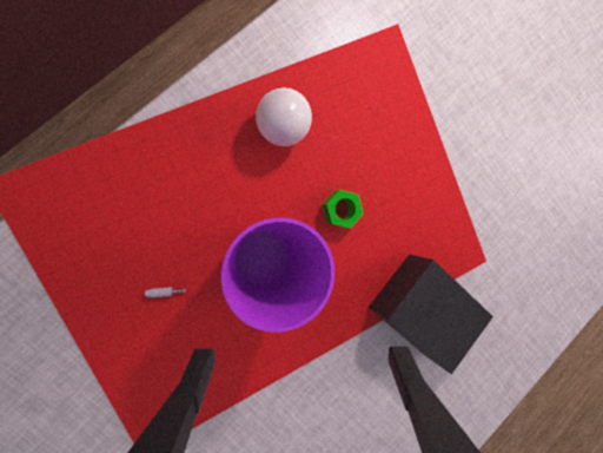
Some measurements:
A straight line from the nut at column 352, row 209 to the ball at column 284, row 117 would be 131 millimeters long.
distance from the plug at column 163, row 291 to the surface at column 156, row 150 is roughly 145 millimeters
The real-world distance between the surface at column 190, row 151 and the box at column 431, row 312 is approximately 310 millimeters.
